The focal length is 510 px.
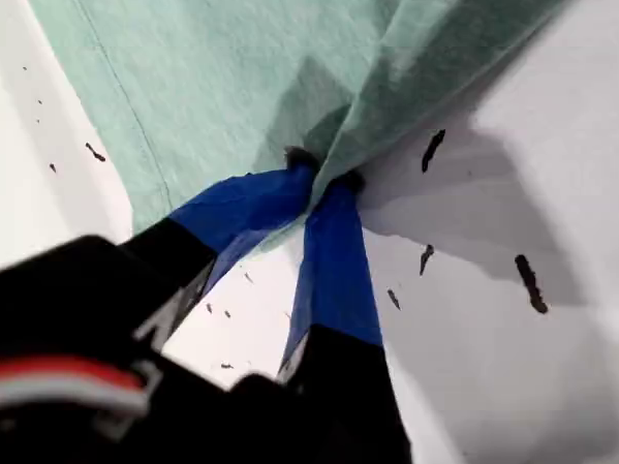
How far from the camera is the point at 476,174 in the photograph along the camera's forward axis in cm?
13.3

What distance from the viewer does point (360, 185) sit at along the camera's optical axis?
15.5 centimetres

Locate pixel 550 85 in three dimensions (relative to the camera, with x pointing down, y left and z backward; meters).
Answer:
(-0.033, -0.054, -0.115)

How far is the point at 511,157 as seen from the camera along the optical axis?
0.413 ft

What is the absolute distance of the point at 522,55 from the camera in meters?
0.116

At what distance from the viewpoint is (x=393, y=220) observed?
0.154 metres

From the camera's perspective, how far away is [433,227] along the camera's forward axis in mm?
148

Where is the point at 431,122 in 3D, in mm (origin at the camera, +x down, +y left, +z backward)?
(-29, -32, -135)

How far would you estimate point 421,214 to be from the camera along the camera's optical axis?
14.8cm

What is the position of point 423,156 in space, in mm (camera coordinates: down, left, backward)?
(-21, -31, -140)

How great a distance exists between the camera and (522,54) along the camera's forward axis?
0.115 metres

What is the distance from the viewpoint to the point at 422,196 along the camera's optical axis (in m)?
0.145
